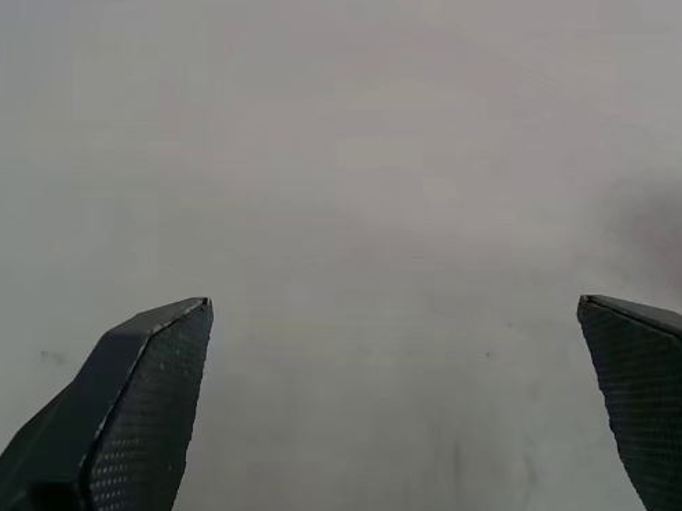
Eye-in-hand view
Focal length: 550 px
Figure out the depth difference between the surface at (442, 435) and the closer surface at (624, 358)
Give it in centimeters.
3.0 cm
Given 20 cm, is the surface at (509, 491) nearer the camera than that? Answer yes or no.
yes
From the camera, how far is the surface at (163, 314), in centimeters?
8.6 cm
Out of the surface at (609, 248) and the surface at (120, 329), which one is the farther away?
the surface at (609, 248)
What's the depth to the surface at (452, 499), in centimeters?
11.1 cm
